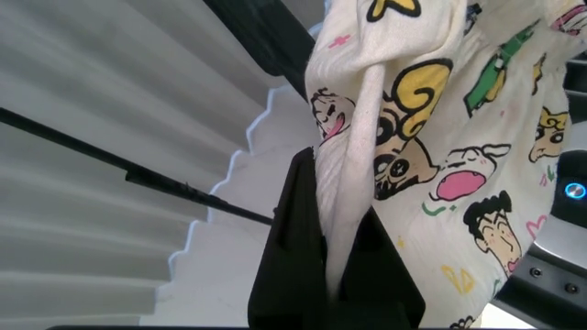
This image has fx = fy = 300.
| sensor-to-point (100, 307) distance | 1.30 m |
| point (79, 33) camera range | 0.92 m |
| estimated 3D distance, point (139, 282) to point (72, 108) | 0.85 m |
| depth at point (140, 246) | 1.38 m |
